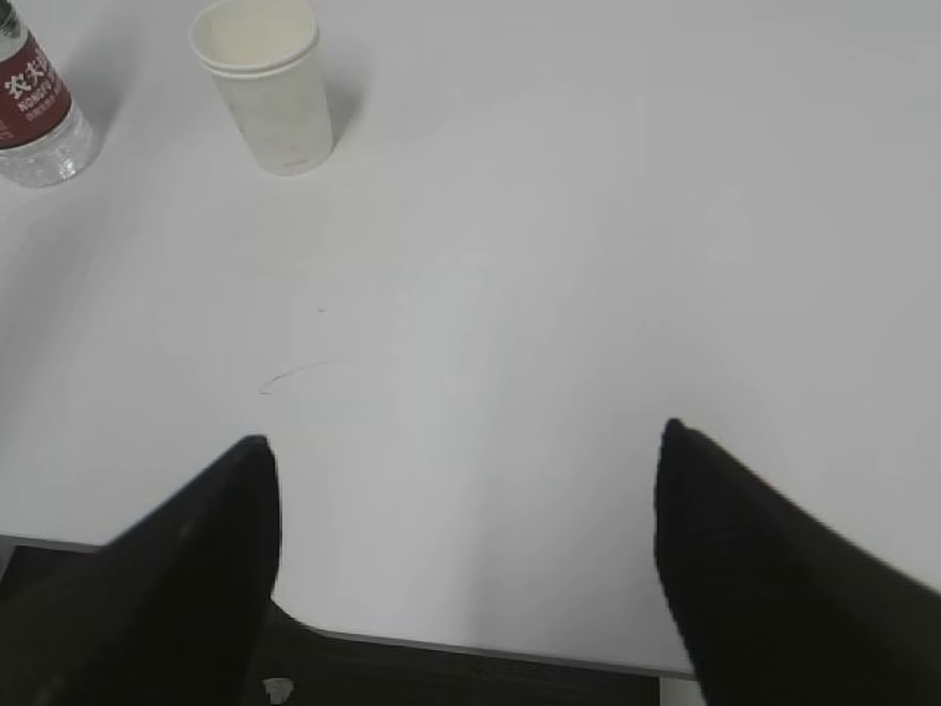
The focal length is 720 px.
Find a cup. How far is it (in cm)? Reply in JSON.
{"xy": [256, 44], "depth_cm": 44.7}
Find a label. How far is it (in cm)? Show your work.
Pixel: (34, 94)
Endpoints: (36, 41), (36, 138)
Size in the image = 138 − 41 = 97 px
Real size ≈ 5.7 cm
Distance from the camera = focal length × real size ÷ size in the image = 720 × 5.7 ÷ 97 = 42.3 cm
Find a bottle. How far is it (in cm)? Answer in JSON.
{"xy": [47, 138], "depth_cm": 45.3}
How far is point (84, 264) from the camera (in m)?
0.438
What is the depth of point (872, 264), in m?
0.400
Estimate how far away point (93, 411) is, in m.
0.381
